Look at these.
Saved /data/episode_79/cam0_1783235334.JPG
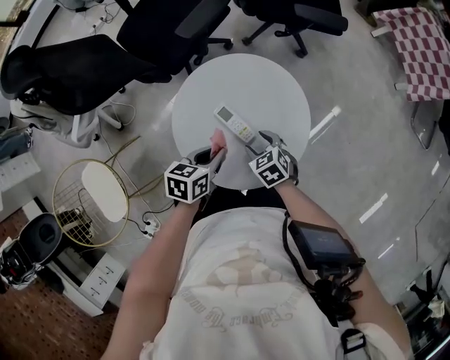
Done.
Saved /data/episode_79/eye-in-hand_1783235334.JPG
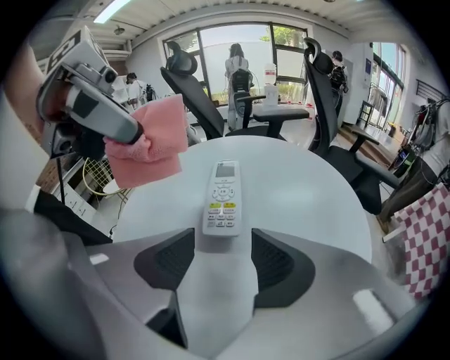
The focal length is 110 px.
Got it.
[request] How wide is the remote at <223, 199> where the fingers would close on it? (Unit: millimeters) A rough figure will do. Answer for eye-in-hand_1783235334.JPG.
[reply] My estimate is 51 millimeters.
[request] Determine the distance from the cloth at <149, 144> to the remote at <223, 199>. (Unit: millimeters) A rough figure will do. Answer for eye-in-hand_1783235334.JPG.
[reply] approx 117 millimeters
